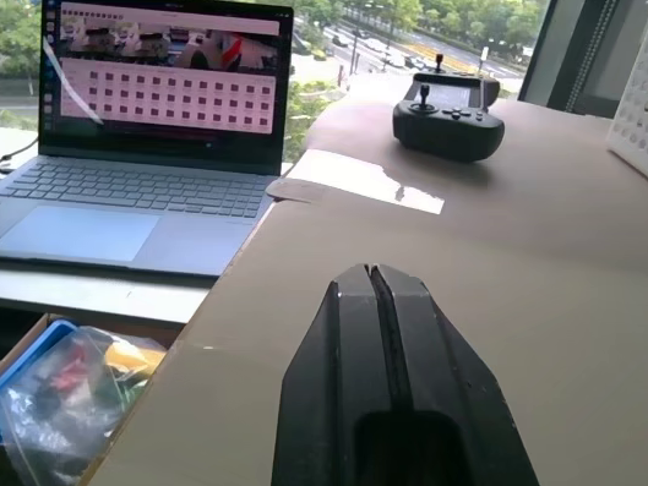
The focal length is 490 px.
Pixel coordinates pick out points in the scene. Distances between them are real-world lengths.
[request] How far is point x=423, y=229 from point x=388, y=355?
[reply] 9.2 inches.
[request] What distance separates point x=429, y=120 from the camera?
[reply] 15.7 inches.
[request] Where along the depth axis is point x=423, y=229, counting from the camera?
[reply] 11.6 inches.
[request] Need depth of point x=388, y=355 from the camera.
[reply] 2.7 inches.
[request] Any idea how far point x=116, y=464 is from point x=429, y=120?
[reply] 13.3 inches.
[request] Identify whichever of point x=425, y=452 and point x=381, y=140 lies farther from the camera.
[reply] Point x=381, y=140.
